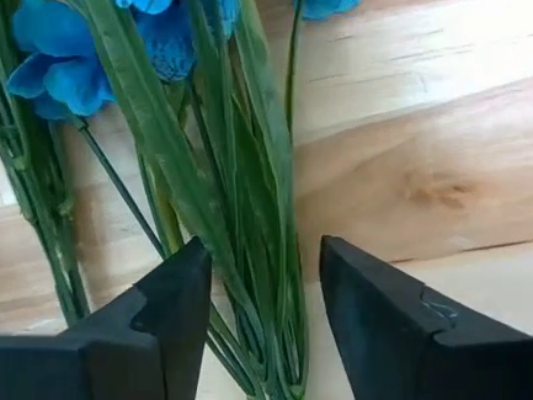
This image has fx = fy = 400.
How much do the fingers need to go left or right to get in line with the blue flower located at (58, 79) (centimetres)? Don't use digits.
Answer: Left: five centimetres.
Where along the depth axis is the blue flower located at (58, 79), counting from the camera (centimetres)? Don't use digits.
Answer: Ten centimetres.
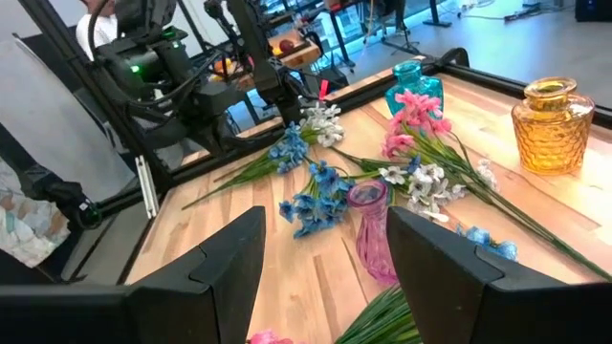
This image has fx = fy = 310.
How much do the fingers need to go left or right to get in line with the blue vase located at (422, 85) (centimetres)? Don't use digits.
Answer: Right: seventeen centimetres.
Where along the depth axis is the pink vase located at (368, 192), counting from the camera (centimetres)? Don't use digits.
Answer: Twenty-nine centimetres.
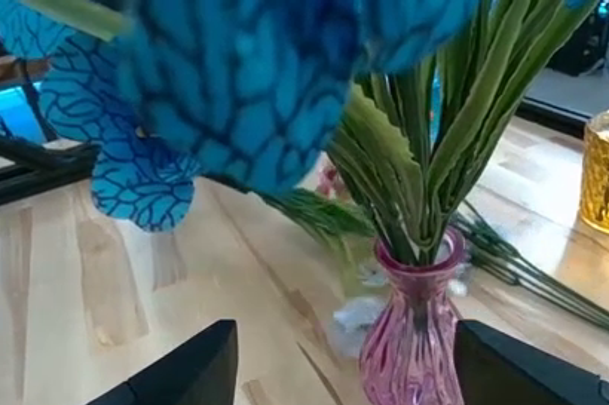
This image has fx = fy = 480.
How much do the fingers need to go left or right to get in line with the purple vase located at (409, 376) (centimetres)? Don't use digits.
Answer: Right: three centimetres.
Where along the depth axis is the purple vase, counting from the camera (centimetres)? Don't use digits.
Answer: Twenty-two centimetres.
